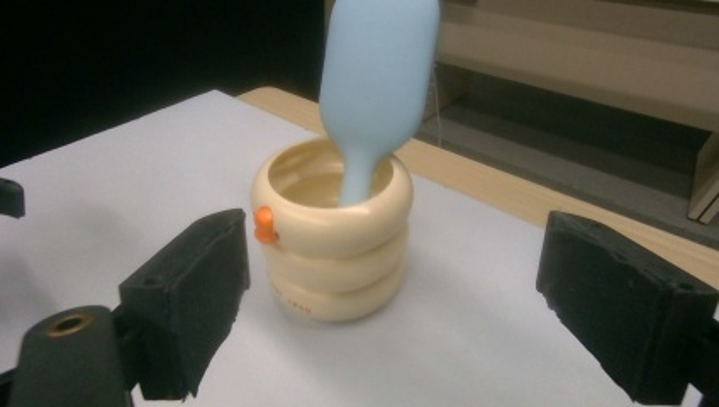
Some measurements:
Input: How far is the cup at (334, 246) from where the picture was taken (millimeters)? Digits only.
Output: 207
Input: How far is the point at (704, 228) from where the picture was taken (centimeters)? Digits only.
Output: 134.7
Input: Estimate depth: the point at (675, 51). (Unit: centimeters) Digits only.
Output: 120.4
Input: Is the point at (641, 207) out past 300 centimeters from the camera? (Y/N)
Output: N.
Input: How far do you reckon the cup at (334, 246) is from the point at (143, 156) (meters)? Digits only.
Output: 0.332
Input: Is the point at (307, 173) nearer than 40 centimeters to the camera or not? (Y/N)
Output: Y.
